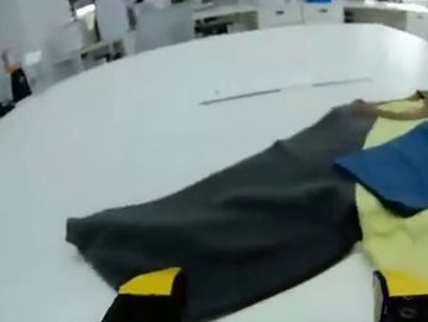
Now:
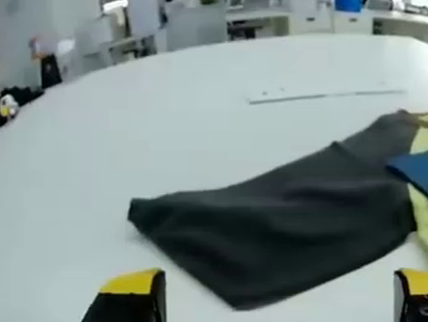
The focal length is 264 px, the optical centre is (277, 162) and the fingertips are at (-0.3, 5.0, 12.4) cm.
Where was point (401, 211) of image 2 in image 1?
[346, 217]
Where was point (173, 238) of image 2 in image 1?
[105, 259]
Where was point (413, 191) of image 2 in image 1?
[362, 193]
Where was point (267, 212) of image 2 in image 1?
[196, 226]
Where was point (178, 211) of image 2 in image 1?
[106, 230]
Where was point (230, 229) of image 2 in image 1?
[157, 247]
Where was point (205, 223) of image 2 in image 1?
[132, 242]
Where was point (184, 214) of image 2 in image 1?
[112, 234]
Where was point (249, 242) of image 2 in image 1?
[174, 260]
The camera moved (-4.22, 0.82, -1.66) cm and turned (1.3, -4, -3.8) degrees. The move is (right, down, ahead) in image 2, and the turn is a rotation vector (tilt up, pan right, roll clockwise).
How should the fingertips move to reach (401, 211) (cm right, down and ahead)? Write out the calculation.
Same point in image 1: (346, 217)
Lens distortion: too large to triangulate
Estimated depth ≈ 19.8 cm
Right of the camera ≈ 10.2 cm
Down from the camera ≈ 4.0 cm
From the fingertips = (right, down, depth) − fingertips = (10.2, 4.0, 19.8) − (-0.3, 5.0, 12.4) = (10.5, -1.0, 7.4) cm
Would closing now pinch that exact spot? no
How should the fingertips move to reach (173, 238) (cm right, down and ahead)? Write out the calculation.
Same point in image 1: (105, 259)
Lens distortion: too large to triangulate
Estimated depth ≈ 18.3 cm
Right of the camera ≈ -7.9 cm
Down from the camera ≈ 5.7 cm
From the fingertips = (right, down, depth) − fingertips = (-7.9, 5.7, 18.3) − (-0.3, 5.0, 12.4) = (-7.6, 0.7, 5.9) cm
Would closing now pinch that exact spot? no
